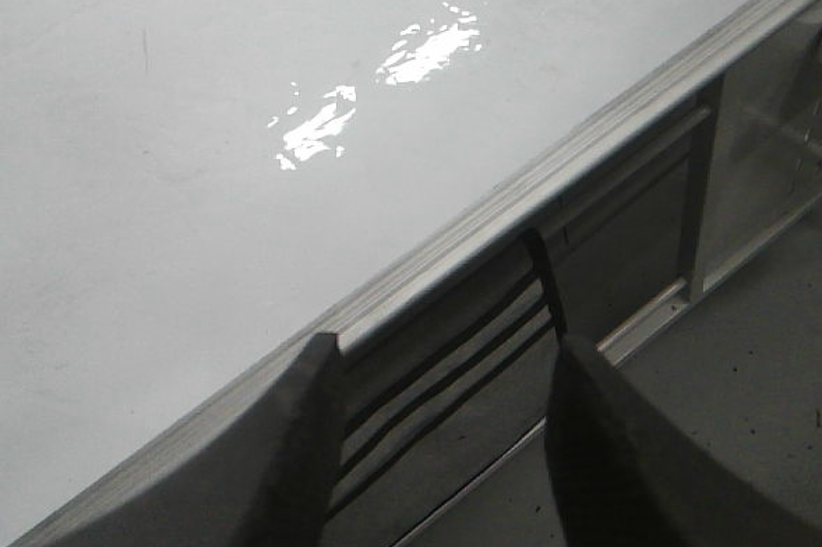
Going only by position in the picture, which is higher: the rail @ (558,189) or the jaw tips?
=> The rail @ (558,189)
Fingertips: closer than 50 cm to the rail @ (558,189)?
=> Yes
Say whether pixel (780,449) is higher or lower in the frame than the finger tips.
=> Lower
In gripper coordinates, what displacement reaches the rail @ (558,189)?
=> Right 5.3 cm, down 3.7 cm, forward 18.9 cm
